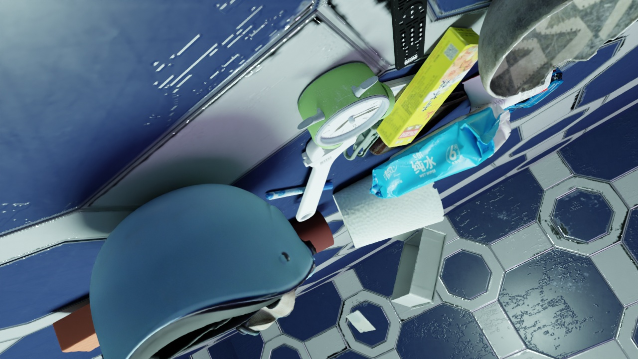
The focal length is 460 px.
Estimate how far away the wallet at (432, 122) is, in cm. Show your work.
Edges: (371, 154), (466, 95)
Real size across the line of sight ~ 15.2 cm
Apparent size = sqrt((466 - 371)**2 + (154 - 95)**2) = 112 px
Depth = focal length * real size / apparent size = 460 * 15.2 / 112 = 62.4 cm
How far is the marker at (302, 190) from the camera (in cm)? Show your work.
Edges: (265, 196), (333, 184)
Real size across the line of sight ~ 10.3 cm
Apparent size = sqrt((333 - 265)**2 + (196 - 184)**2) = 69 px
Depth = focal length * real size / apparent size = 460 * 10.3 / 69 = 68.7 cm
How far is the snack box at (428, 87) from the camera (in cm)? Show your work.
Edges: (472, 30), (388, 146)
Real size across the line of sight ~ 15.6 cm
Apparent size = sqrt((472 - 388)**2 + (146 - 30)**2) = 143 px
Depth = focal length * real size / apparent size = 460 * 15.6 / 143 = 50.2 cm
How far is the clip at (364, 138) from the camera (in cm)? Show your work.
Edges: (380, 122), (346, 158)
Real size across the line of sight ~ 6.5 cm
Apparent size = sqrt((380 - 346)**2 + (158 - 122)**2) = 50 px
Depth = focal length * real size / apparent size = 460 * 6.5 / 50 = 59.8 cm
